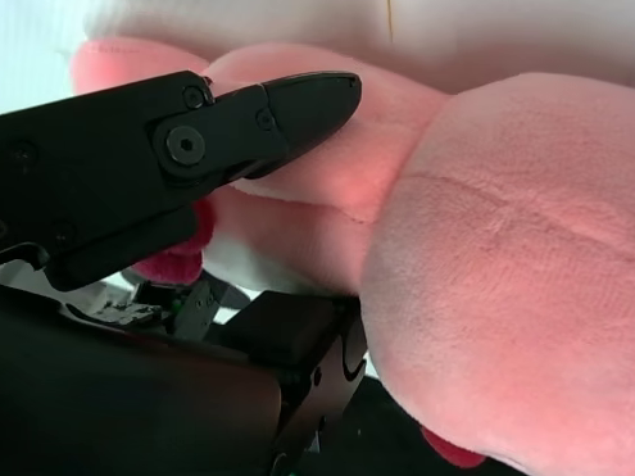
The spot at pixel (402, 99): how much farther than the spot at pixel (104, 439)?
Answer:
72 mm
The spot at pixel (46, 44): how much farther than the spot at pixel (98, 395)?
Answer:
167 mm
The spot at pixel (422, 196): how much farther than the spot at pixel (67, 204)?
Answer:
39 mm
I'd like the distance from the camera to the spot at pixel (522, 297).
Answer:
105 mm
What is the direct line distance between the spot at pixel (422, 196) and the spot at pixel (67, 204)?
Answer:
73 mm
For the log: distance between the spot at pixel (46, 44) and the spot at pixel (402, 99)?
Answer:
183 mm
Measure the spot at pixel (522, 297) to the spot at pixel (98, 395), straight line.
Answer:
83 mm
